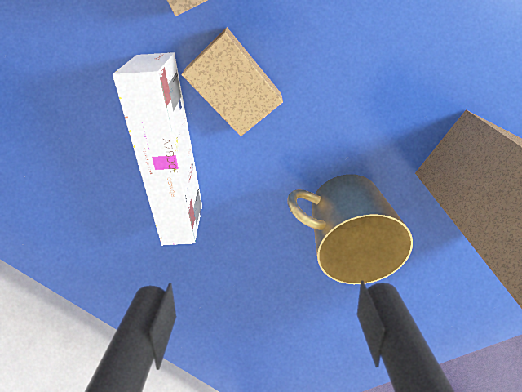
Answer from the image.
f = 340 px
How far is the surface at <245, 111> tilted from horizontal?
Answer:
0°
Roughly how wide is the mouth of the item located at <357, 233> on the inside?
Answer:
3.7 in
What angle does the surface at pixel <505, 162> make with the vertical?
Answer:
0°
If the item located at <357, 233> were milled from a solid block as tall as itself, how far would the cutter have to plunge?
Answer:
3.3 in
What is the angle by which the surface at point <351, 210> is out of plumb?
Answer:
4°
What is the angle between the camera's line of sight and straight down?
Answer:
34°
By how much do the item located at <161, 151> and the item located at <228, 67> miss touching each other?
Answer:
0.3 in
